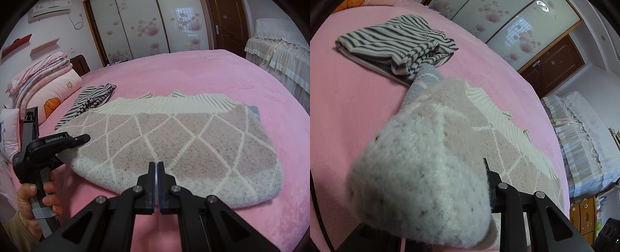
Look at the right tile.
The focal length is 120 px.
For pixel (539, 90) versus pixel (385, 71), closer to the camera is pixel (385, 71).
Between pixel (514, 52) and pixel (502, 132), the object deeper in the scene is pixel (514, 52).
The depth of pixel (449, 70) is 27.7 centimeters.
From pixel (449, 70) to pixel (385, 71) it is 16.4 centimeters.
A string stretched from pixel (514, 52) to pixel (532, 76) would measure 103.9 centimeters.
